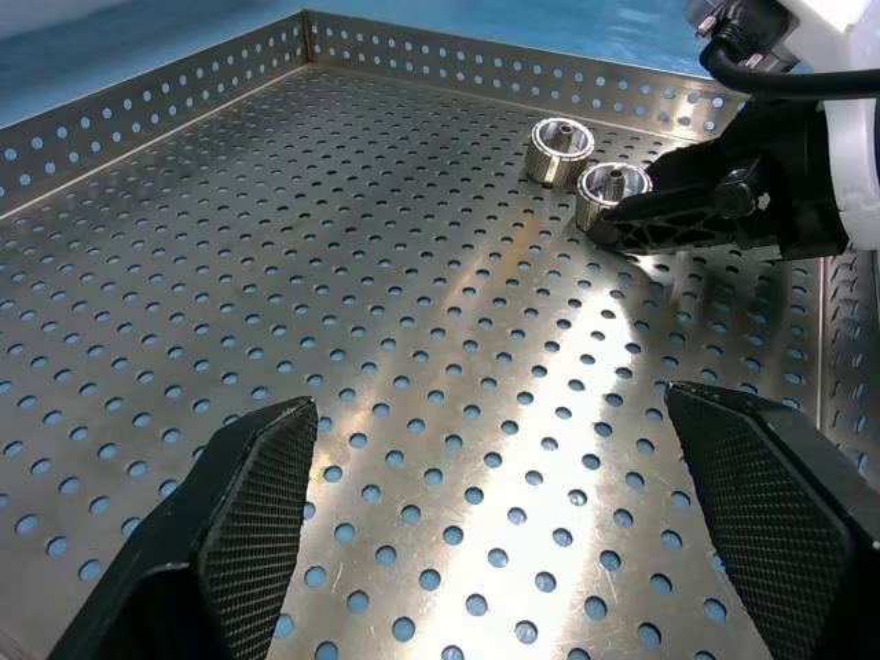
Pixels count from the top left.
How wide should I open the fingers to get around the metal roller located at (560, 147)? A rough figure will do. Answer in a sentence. The metal roller located at (560, 147) is roughly 4 centimetres across.
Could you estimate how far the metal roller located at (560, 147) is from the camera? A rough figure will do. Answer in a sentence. The distance between the lens and the metal roller located at (560, 147) is 35 centimetres.
